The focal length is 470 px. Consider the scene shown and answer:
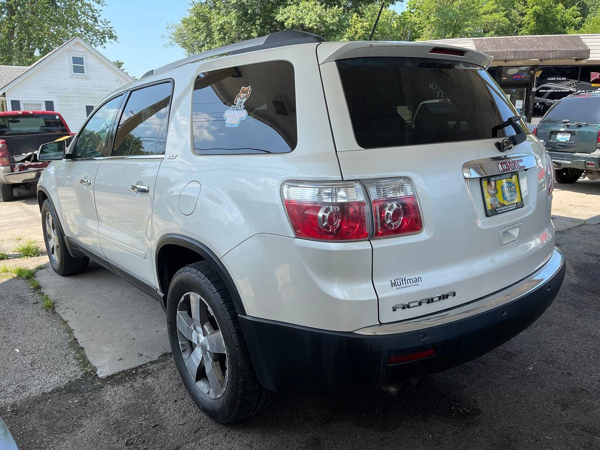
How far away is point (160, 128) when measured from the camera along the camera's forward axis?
9.41 ft

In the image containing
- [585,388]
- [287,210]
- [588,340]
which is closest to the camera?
[287,210]

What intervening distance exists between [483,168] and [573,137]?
25.4ft

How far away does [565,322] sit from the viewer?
142 inches

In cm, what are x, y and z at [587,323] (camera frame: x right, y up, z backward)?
(217, -74, -358)

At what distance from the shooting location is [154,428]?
2.53m

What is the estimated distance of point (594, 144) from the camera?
826cm

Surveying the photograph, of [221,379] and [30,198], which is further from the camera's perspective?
[30,198]

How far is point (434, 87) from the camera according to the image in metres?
2.33

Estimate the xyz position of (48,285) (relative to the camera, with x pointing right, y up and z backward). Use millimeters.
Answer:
(-2509, -602, -4738)

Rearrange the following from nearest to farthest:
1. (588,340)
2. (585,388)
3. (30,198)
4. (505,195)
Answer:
(505,195), (585,388), (588,340), (30,198)

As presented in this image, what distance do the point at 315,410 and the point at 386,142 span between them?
5.06 feet

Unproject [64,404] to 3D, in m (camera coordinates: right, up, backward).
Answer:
(-1.37, -1.04, -2.76)

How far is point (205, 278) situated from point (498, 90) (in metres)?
1.96

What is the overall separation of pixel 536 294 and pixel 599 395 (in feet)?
2.95

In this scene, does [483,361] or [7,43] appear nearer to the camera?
[483,361]

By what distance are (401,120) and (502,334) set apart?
1081 millimetres

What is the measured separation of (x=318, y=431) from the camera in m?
2.45

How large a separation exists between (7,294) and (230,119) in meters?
3.44

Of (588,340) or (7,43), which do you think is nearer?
(588,340)

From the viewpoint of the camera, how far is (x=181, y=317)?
8.68 ft

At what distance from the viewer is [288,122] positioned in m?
2.06

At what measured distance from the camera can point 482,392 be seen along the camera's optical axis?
2.73 metres
